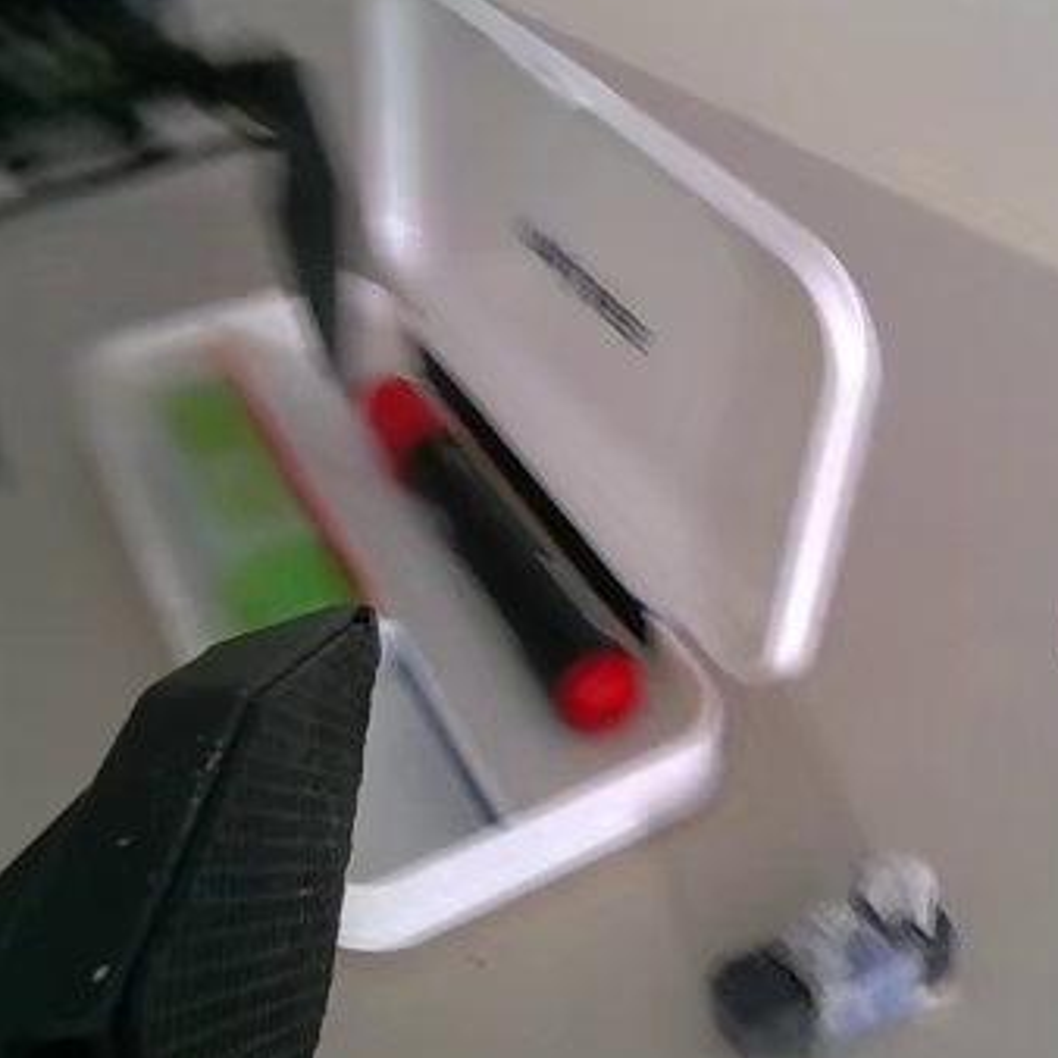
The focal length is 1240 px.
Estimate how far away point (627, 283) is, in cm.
23.9
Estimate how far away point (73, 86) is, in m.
0.24
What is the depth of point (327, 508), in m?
0.30
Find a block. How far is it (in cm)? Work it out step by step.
Pixel: (834, 975)
Endpoints: (733, 1046), (943, 904)
Span in pixels = √((943 − 733)² + (1046 − 904)²) = 254 px
Physical span ≈ 4.0 cm
Distance = focal length × physical span / span in pixels = 1240 × 4.0 / 254 = 19.5 cm
